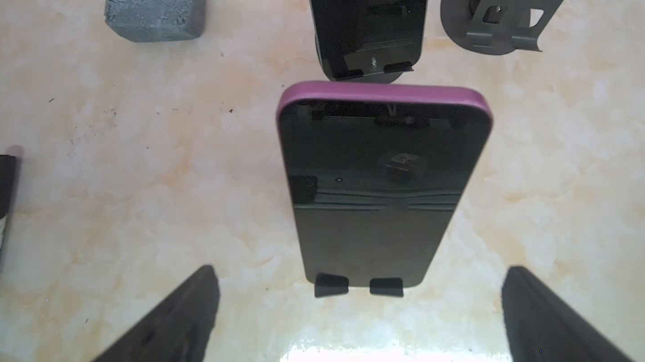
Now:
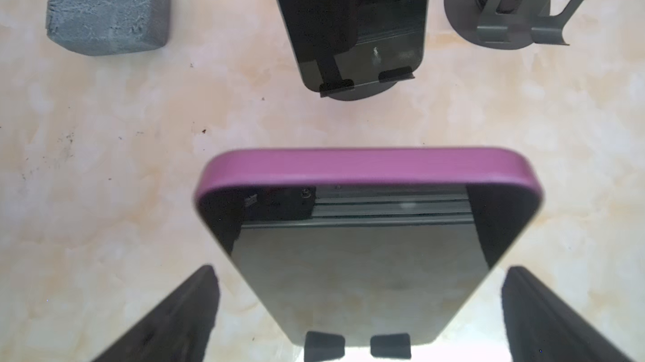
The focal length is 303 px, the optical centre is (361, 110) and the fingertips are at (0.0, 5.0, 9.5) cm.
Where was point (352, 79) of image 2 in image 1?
[362, 69]
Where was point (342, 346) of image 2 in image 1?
[347, 286]
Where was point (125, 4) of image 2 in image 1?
out of view
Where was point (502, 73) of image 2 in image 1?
[487, 75]
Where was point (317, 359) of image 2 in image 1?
[325, 294]
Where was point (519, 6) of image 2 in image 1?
[501, 17]
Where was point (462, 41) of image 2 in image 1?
[454, 45]
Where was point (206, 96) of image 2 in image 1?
[233, 81]
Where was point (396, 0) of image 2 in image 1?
[396, 13]
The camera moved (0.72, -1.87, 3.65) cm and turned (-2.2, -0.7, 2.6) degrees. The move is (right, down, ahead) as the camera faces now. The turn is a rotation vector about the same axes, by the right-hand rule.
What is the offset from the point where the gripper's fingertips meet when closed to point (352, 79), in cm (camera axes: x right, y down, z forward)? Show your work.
In image 1: (362, 69)
Lens distortion: small
Corrected for the turn = (362, 69) rotated by (2.2, 0.7, -2.6) degrees = (364, 57)
Parallax in y = 57 − 79 = -22 px
Pixels from centre = 57 − 110 = -53 px
Depth = (focal length × move down − pixels from centre × move ahead) ÷ parallax = (303 × (-1.87) − (-53) × 3.65) ÷ (-22) = (-566.61 − (-193.45)) ÷ (-22) = -373.16 ÷ (-22) = 17.0 cm
Right of the camera = (x − centre x) × depth ÷ focal length = (352 − 361) × 17.0 ÷ 303 = -0.5 cm
Down from the camera = (y − centre y) × depth ÷ focal length = (79 − 110) × 17.0 ÷ 303 = -1.7 cm
Offset = (right, down, depth) − fingertips = (-0.5, -1.7, 17.0) − (0.0, 5.0, 9.5) = (-0.5, -6.7, 7.5) cm
If I closed now, would that point be between the fingertips? no
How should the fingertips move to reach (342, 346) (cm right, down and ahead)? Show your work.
In image 1: (347, 286)
Lens distortion: small
Corrected for the turn = (347, 286) rotated by (2.2, 0.7, -2.6) degrees = (359, 271)
Parallax in y = 271 − 346 = -75 px
Pixels from centre = 271 − 110 = 161 px
Depth = (focal length × move down − pixels from centre × move ahead) ÷ parallax = (303 × (-1.87) − 161 × 3.65) ÷ (-75) = (-566.61 − 587.65) ÷ (-75) = -1154.26 ÷ (-75) = 15.4 cm
Right of the camera ≈ -0.9 cm
Down from the camera ≈ 11.3 cm
Offset = (right, down, depth) − fingertips = (-0.9, 11.3, 15.4) − (0.0, 5.0, 9.5) = (-0.9, 6.3, 5.9) cm
If I closed now, would that point be between the fingertips? no
